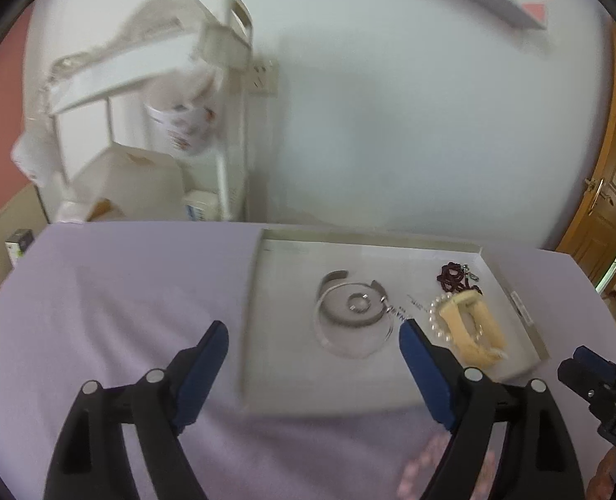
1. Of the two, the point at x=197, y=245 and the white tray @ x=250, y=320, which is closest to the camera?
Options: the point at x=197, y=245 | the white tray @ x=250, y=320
the white tray @ x=250, y=320
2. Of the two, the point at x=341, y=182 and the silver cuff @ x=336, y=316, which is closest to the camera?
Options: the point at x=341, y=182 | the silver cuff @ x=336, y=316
the silver cuff @ x=336, y=316
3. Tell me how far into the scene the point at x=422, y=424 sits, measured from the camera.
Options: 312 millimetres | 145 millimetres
145 millimetres
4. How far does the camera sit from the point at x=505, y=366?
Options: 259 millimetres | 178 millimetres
178 millimetres
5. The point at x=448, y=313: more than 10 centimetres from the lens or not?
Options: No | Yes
Yes
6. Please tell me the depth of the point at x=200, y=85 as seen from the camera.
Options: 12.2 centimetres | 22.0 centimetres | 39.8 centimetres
22.0 centimetres
